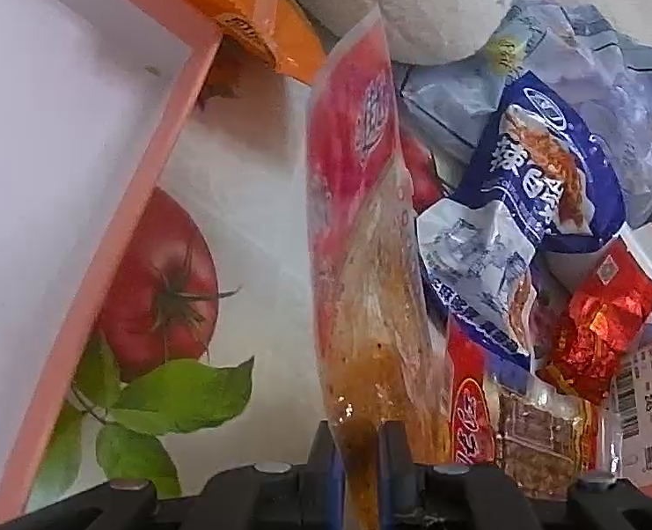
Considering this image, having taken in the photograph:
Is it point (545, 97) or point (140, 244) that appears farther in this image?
point (545, 97)

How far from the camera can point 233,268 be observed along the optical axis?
227 mm

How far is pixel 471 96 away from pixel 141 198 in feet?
0.76

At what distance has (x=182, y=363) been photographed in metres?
0.20

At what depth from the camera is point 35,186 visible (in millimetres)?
179

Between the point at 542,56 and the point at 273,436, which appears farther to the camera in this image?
the point at 542,56

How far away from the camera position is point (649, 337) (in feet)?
1.28

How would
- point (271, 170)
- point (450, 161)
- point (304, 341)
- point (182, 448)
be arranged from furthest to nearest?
1. point (450, 161)
2. point (271, 170)
3. point (304, 341)
4. point (182, 448)

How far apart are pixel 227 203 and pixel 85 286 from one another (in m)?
0.09

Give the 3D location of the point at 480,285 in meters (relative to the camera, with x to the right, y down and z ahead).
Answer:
(0.074, 0.010, 0.308)

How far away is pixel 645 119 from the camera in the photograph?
40.5 centimetres

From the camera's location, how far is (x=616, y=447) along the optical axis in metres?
0.35

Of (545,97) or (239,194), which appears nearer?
(239,194)

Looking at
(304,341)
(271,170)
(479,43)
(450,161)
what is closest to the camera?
(304,341)

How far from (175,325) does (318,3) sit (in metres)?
0.17

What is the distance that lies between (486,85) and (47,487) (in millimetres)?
303

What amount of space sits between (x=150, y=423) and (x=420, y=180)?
20.5cm

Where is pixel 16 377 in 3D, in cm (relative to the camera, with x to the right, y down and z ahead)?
(-8.0, 2.8, 15.5)

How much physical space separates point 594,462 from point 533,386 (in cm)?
6.2

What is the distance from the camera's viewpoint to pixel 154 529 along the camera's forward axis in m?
0.09

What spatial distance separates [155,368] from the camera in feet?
0.62

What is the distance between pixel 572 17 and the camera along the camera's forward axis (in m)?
0.42

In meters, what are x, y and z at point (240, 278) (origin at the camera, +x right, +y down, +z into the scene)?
(-0.030, 0.005, 0.228)
